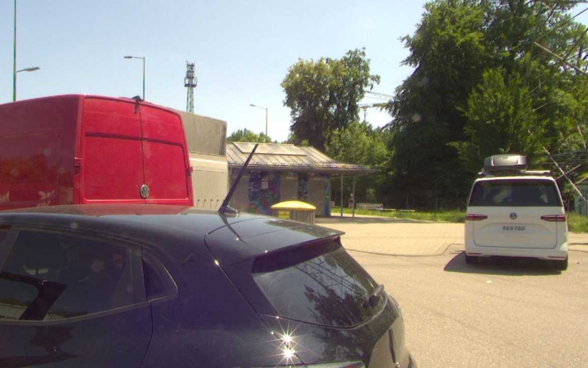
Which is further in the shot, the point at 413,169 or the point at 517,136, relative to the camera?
the point at 413,169

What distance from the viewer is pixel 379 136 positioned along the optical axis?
6943cm

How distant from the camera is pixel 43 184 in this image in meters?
4.84

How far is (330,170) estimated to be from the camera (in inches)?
1159

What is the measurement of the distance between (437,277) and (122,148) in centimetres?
674

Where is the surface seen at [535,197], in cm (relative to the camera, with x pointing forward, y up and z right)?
(1058, -26, 468)

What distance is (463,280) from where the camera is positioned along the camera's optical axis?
30.7ft

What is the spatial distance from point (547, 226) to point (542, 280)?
4.20 ft

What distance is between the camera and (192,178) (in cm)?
620

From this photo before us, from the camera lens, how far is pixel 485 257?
35.2 ft

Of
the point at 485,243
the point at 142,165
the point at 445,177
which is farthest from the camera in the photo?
the point at 445,177

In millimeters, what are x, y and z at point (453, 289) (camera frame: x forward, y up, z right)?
(8506, -1643, 2542)

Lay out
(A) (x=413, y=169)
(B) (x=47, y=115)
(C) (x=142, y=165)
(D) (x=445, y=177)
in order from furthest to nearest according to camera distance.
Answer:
(A) (x=413, y=169) → (D) (x=445, y=177) → (C) (x=142, y=165) → (B) (x=47, y=115)

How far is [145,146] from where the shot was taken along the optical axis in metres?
5.43

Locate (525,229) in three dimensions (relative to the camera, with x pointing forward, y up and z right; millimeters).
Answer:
(10539, -859, 4500)

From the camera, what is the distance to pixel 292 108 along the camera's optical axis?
68947mm

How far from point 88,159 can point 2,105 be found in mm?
1535

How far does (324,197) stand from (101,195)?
2634 centimetres

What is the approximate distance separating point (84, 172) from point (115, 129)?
60cm

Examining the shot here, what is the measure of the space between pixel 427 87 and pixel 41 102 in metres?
50.2

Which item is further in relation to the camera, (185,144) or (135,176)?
(185,144)

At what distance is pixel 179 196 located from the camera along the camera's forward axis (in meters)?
5.89

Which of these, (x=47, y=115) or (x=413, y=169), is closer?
(x=47, y=115)
